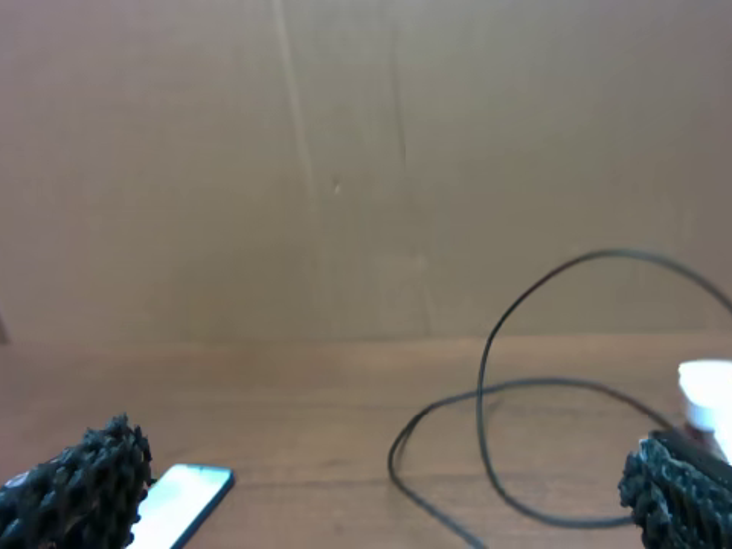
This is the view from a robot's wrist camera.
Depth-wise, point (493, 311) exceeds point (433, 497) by 242 mm.
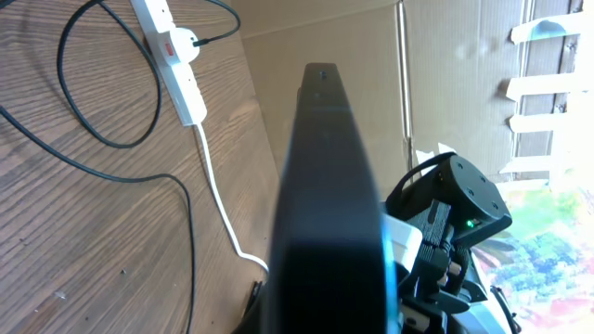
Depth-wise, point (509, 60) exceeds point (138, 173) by 401 mm.
